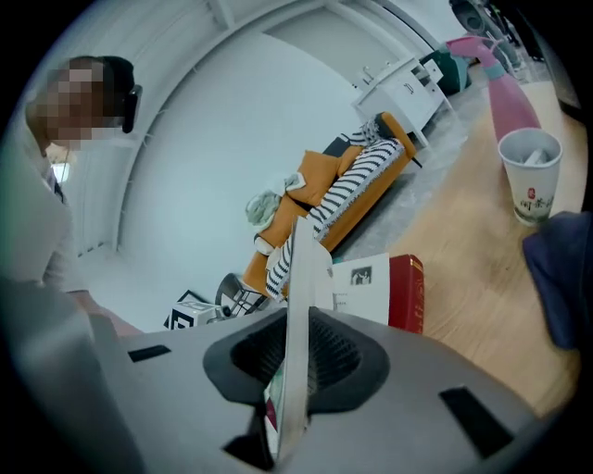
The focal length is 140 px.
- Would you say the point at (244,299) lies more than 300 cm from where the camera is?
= no
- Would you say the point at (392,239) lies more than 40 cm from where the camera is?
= yes
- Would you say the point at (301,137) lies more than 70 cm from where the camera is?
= yes
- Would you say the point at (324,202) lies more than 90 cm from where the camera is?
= yes
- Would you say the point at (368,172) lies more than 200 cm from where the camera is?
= no
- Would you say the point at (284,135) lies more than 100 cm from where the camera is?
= yes
